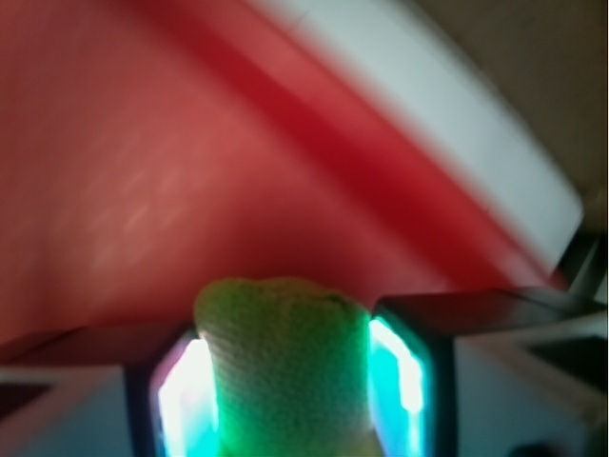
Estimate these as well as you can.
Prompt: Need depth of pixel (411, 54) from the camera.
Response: Its depth is about 88 millimetres.

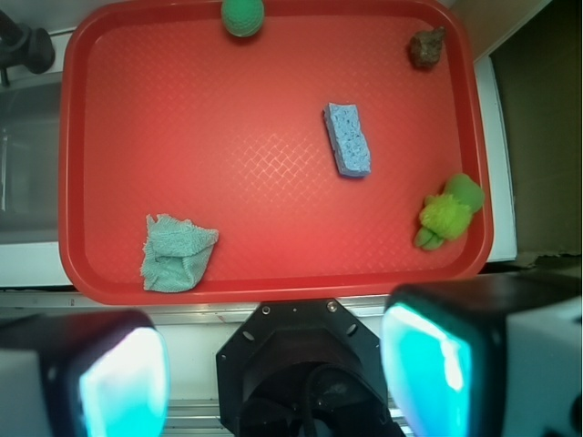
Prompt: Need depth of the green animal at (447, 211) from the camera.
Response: Its depth is about 266 millimetres.

